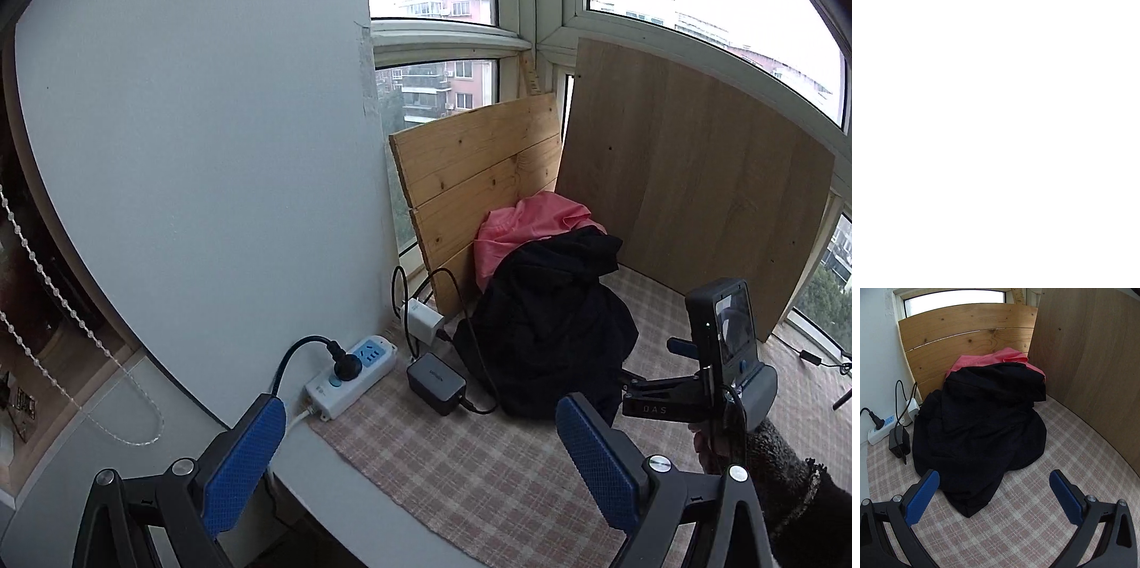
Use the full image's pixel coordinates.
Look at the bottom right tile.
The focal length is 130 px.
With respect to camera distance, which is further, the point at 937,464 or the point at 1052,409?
the point at 1052,409

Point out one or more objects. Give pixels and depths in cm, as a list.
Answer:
- crumpled black garment (980, 426): 20.8 cm
- white power strip (879, 432): 23.1 cm
- large panel (1101, 374): 22.7 cm
- black adapter (900, 443): 19.8 cm
- checked pink cloth (1025, 521): 15.4 cm
- pink garment (993, 359): 25.2 cm

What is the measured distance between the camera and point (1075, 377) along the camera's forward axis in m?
0.286

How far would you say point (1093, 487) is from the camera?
0.586ft

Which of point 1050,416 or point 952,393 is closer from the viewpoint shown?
point 952,393

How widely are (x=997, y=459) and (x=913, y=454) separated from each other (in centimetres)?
15.2

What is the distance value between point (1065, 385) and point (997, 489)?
30.5 centimetres

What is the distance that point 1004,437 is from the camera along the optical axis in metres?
0.206

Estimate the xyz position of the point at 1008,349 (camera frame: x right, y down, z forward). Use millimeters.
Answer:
(23, -187, 278)

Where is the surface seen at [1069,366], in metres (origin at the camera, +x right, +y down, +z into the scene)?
(0.183, -0.160, 0.285)

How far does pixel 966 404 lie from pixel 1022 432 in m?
0.103

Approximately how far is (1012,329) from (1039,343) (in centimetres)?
9.2

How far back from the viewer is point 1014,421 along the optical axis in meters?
0.222

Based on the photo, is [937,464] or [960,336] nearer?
[937,464]

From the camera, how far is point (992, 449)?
0.195m

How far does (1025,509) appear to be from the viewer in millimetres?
166

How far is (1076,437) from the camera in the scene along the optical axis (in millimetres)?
259

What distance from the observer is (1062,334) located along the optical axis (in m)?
0.257
